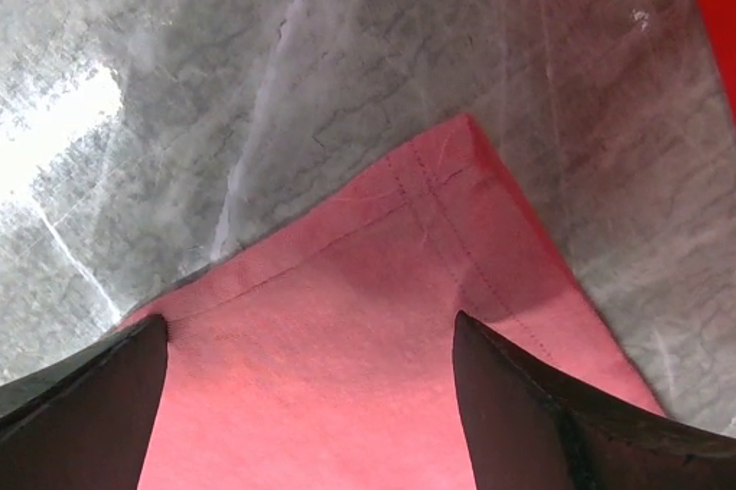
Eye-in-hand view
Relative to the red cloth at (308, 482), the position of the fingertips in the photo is higher.
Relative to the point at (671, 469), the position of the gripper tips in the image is higher.
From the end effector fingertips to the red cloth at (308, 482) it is 65 mm.
